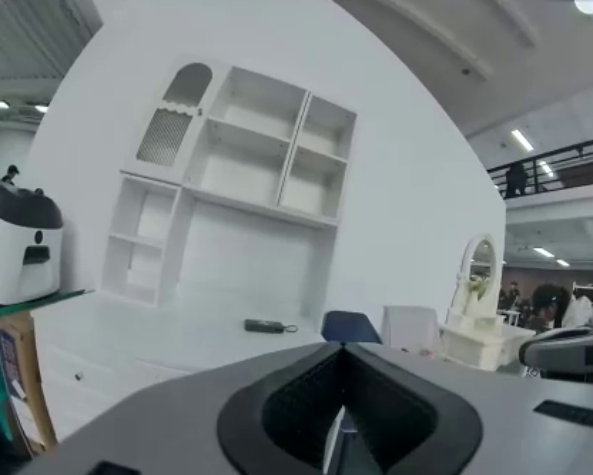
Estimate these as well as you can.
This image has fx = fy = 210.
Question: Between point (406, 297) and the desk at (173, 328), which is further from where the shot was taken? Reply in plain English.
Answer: I'd go with point (406, 297).

